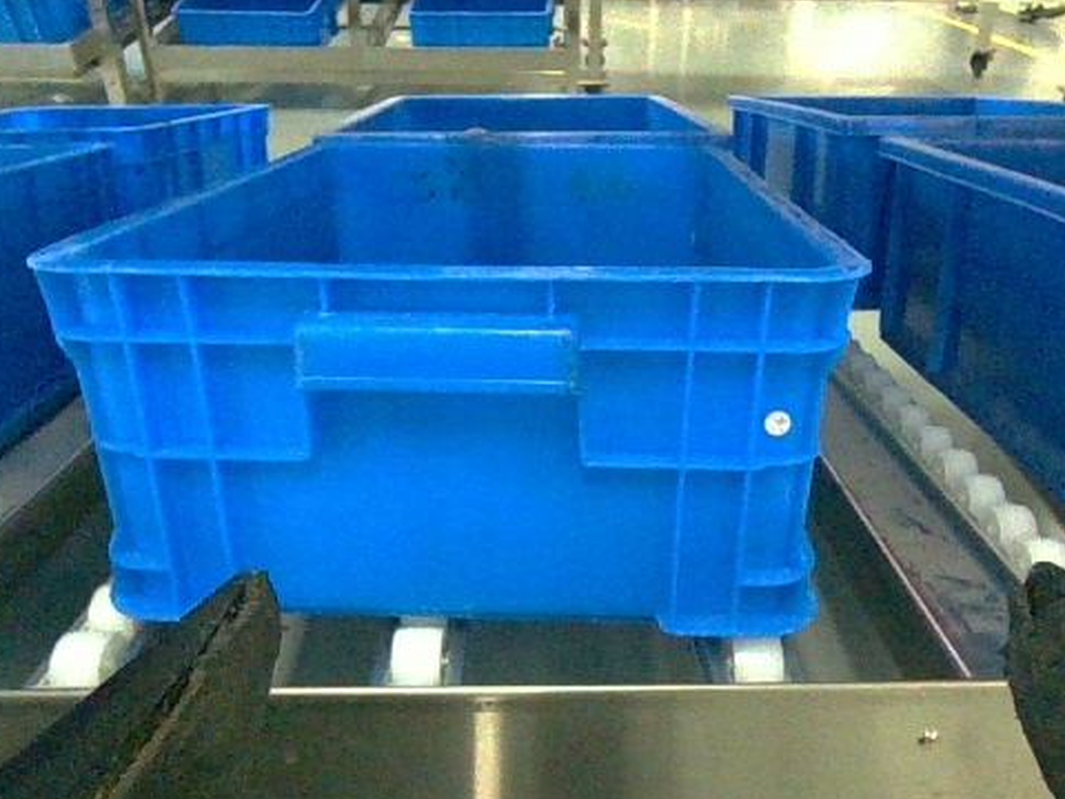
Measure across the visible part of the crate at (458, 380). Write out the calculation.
Real size: about 29.6 cm
Edges: (77, 369), (822, 391)
Size in the image = sqrt((822 - 77)^2 + (391 - 369)^2) = 745 px
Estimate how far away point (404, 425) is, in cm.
35.2
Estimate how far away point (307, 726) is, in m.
0.319
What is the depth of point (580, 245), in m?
0.764
